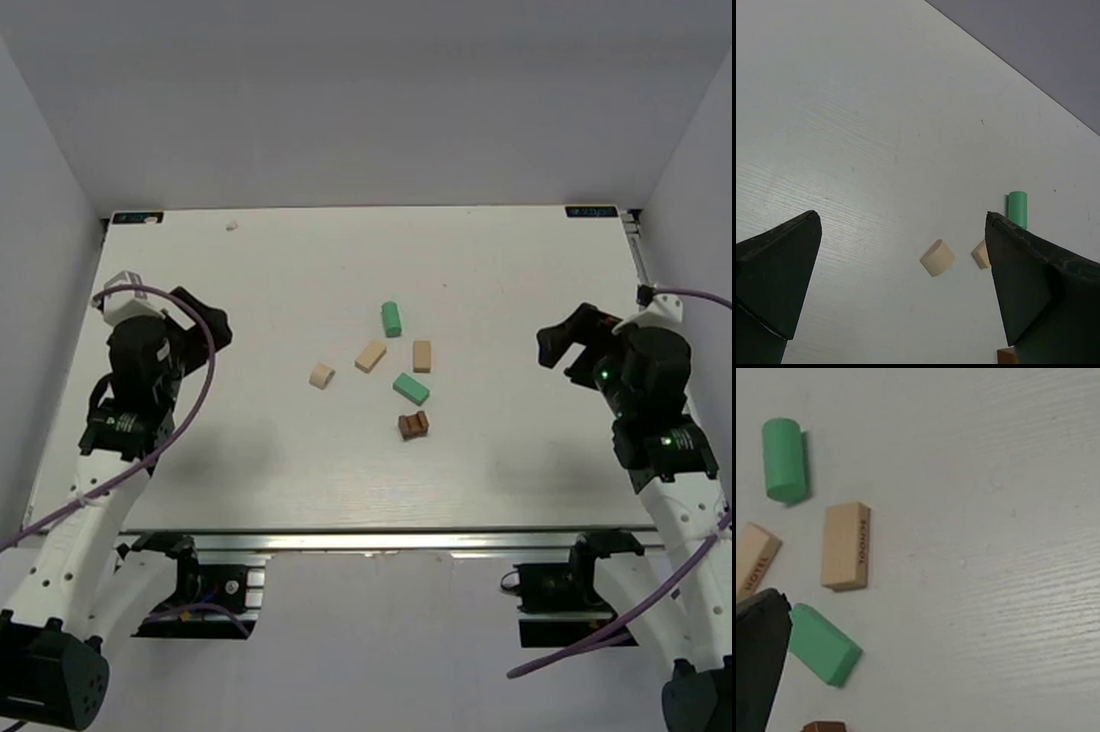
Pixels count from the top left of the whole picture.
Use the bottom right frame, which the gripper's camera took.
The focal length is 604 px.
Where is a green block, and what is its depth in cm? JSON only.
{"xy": [824, 643], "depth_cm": 40.6}
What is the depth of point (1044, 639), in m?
0.359
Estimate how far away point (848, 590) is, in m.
0.426
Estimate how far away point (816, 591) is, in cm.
43.8
